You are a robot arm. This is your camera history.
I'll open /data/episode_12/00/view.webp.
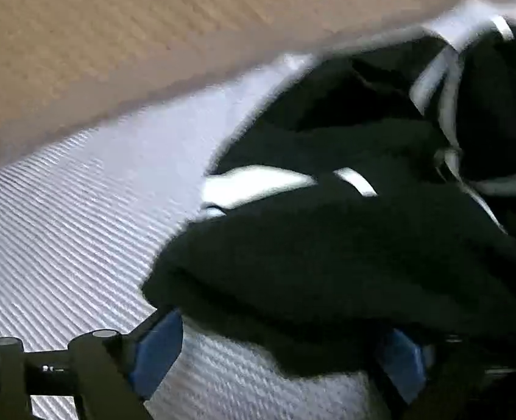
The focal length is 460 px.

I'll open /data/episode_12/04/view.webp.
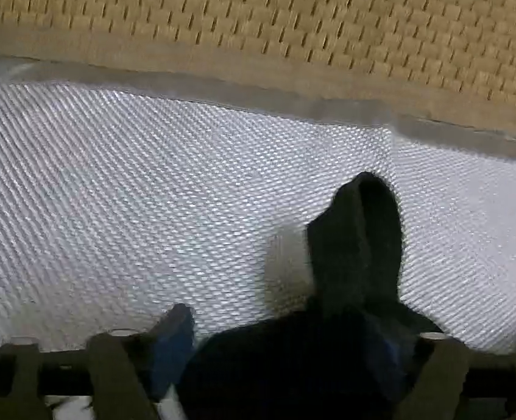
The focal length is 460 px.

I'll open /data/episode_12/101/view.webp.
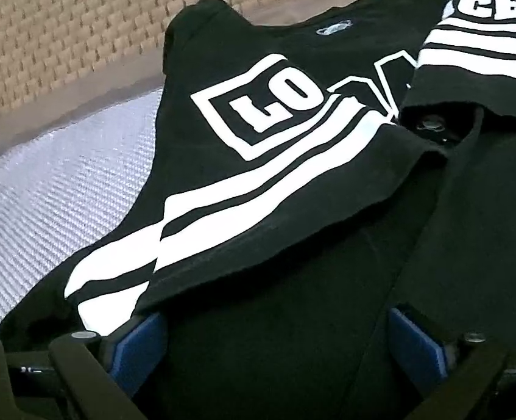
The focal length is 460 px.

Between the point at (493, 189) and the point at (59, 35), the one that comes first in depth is the point at (493, 189).
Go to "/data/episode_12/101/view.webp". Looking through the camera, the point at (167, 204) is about 21 centimeters away.
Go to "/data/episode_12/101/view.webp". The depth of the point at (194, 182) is 22 centimeters.
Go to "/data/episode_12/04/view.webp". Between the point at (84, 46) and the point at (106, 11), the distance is 3 centimeters.
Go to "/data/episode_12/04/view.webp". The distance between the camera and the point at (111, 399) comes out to 7 centimeters.
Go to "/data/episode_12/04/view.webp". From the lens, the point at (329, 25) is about 28 centimeters away.
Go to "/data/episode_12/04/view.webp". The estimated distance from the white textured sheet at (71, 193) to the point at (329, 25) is 19 centimeters.
